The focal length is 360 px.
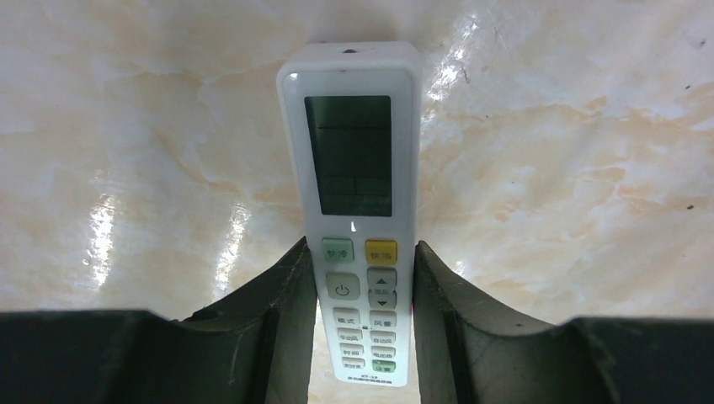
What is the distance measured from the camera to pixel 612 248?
174mm

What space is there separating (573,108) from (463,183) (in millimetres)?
45

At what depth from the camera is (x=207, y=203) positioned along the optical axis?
0.436ft

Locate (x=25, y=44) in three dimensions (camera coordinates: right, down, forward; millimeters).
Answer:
(-90, -42, 96)

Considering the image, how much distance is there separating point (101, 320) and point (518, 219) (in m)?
0.152

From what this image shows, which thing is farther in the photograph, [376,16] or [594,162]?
[594,162]

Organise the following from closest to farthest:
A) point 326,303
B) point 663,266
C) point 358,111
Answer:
1. point 358,111
2. point 326,303
3. point 663,266

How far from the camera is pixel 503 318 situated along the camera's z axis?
7.3 cm

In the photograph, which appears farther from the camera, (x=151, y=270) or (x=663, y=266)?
(x=663, y=266)

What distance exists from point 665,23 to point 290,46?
0.375ft

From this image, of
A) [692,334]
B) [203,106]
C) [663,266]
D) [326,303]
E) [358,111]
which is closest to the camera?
[692,334]

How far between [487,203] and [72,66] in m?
0.145

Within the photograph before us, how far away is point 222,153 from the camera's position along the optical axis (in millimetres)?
122

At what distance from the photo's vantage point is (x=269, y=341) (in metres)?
0.064

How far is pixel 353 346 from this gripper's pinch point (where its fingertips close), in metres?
0.040

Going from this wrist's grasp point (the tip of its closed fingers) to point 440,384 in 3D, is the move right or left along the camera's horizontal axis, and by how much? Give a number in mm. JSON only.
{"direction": "right", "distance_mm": 17}

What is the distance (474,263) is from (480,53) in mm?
96

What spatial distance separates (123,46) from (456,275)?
11.2 cm

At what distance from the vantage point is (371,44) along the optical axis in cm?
10.1

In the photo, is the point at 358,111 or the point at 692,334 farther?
the point at 358,111

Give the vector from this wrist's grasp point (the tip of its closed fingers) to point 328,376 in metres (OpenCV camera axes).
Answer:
(-0.021, 0.086, 0.070)

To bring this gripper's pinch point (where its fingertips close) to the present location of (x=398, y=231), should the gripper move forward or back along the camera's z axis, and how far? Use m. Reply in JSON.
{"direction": "back", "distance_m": 0.037}

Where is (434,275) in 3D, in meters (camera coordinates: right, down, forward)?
(0.020, 0.021, 0.102)

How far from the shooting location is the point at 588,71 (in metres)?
0.117

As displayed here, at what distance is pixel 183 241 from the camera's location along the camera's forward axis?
143 mm

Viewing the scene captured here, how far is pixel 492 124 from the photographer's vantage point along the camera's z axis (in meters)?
0.126

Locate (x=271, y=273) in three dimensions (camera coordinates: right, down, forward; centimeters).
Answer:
(-2.6, 2.0, 10.4)
